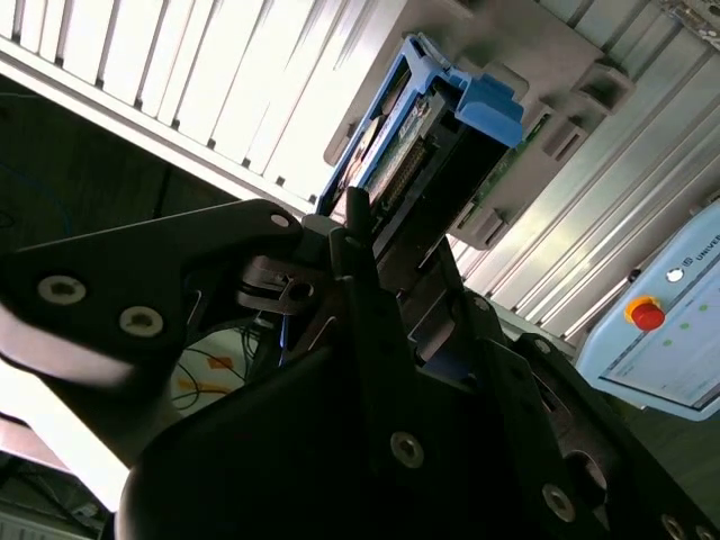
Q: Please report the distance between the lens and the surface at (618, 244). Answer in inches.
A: 19.2 in
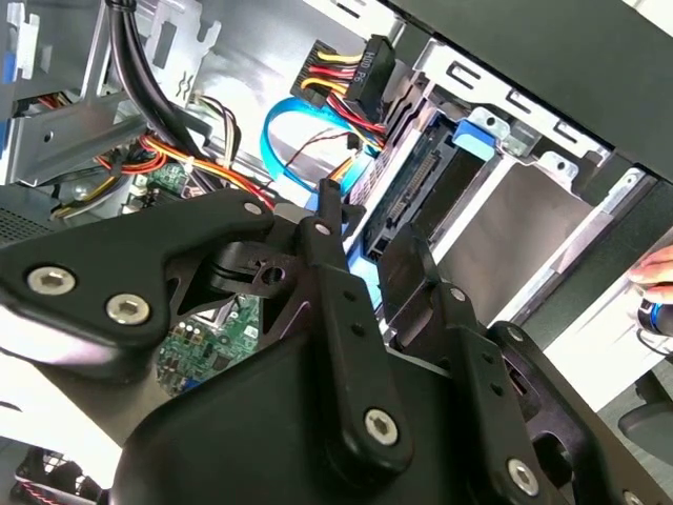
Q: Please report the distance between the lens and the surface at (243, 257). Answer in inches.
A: 4.3 in
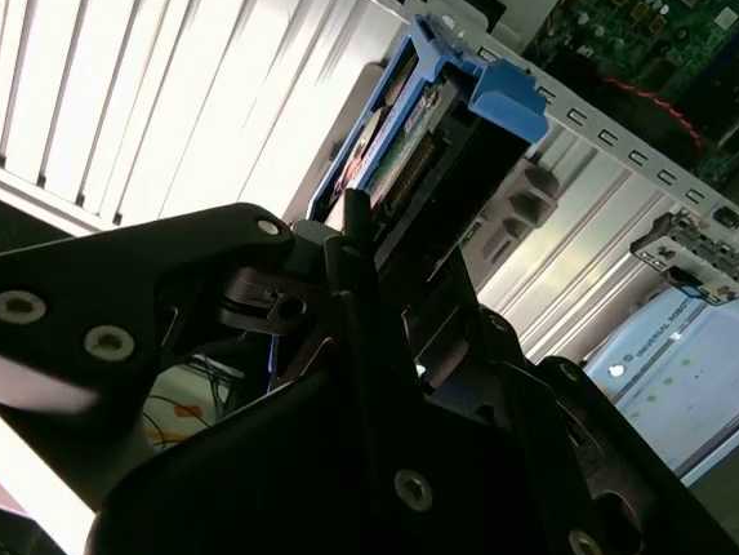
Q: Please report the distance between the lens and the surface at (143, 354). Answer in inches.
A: 2.8 in
